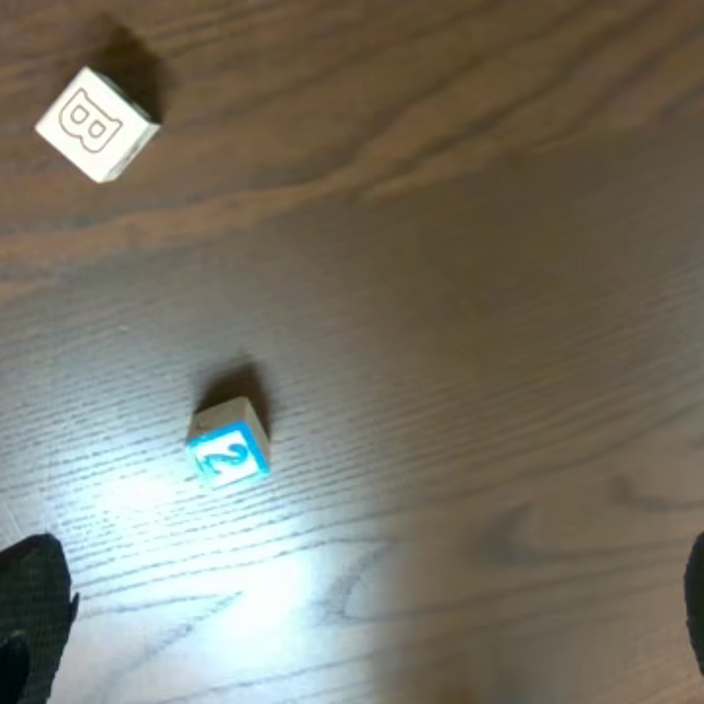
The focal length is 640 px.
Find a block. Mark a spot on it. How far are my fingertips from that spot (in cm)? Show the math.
Where the fingertips would meet: pixel (366, 582), depth ≈ 9.5 cm
Block: pixel (96, 128), depth ≈ 23.5 cm
Ahead = object depth - fingertip depth = 23.5 - 9.5 = 14.0 cm
Right of the fingertips ≈ -10.1 cm
Down from the fingertips ≈ -11.7 cm
Distance = √(ahead² + right² + down²) = √(14.0² + (-10.1)² + (-11.7)²) = 20.9 cm
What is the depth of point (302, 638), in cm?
35.1
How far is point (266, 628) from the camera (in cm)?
34.6
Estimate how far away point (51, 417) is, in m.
0.295
